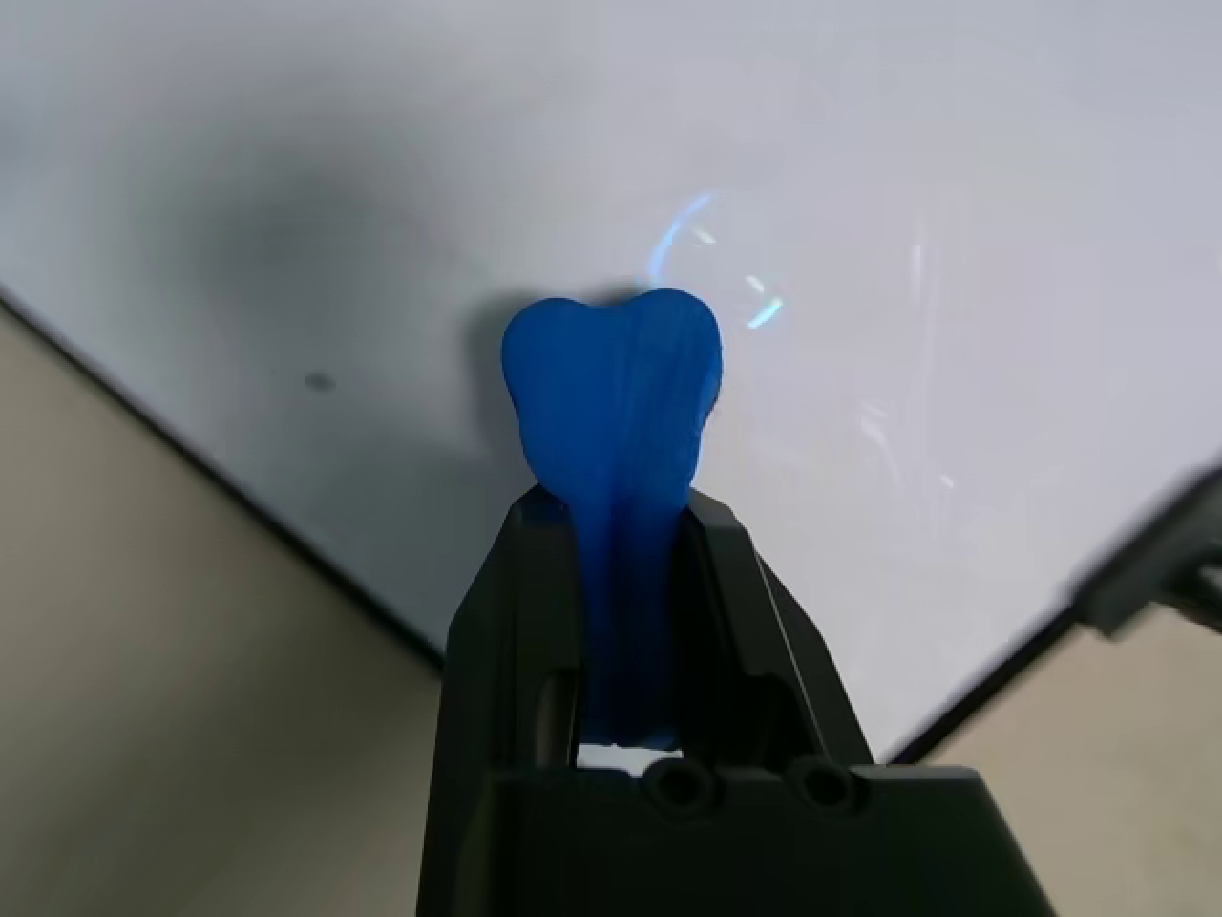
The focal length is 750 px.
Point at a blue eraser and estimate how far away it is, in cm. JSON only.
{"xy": [613, 383], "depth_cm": 12.3}
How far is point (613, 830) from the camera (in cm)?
6.2
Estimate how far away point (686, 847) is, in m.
0.06
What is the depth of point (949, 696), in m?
0.18
